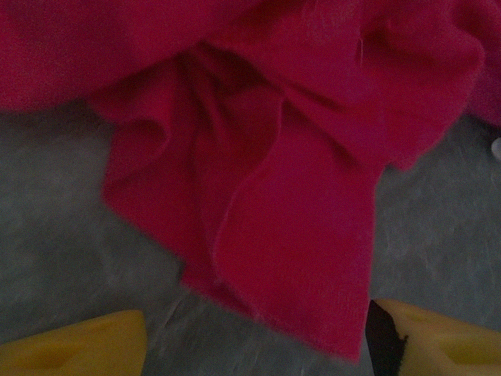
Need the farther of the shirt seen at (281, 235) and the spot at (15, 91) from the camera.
shirt seen at (281, 235)
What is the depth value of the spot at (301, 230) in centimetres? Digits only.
12.0
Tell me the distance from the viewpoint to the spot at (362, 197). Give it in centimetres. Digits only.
13.3
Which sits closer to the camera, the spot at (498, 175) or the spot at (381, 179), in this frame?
spot at (381, 179)
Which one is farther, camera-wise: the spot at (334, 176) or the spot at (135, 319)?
spot at (334, 176)
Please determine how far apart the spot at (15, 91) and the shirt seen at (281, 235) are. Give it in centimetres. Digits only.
8.6
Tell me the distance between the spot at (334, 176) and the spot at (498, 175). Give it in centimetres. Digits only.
13.8
